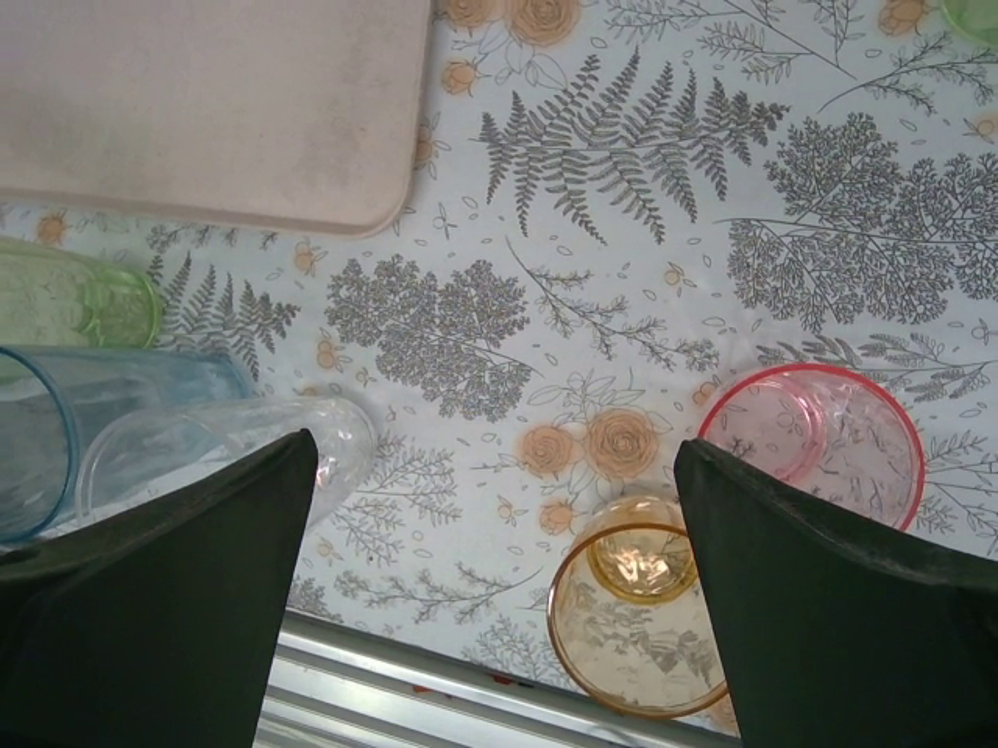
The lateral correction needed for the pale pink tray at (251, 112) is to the left.
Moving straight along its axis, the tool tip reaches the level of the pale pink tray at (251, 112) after 10.5 in.
